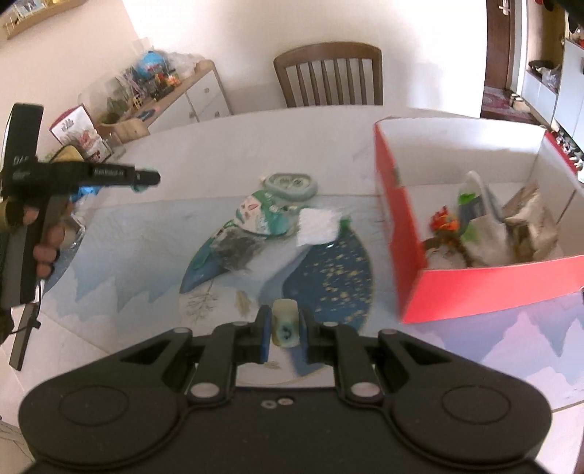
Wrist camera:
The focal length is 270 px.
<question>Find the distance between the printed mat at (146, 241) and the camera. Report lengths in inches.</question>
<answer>16.7 in.</answer>
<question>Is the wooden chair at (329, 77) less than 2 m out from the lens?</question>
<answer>Yes.</answer>
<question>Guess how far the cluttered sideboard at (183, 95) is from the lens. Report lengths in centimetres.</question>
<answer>90.1 cm.</answer>
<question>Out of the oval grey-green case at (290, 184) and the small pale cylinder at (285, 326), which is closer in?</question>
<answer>The small pale cylinder.</answer>
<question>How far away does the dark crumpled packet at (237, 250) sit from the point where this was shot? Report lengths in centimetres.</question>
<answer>32.8 cm.</answer>
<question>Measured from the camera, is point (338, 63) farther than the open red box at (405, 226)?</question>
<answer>Yes.</answer>
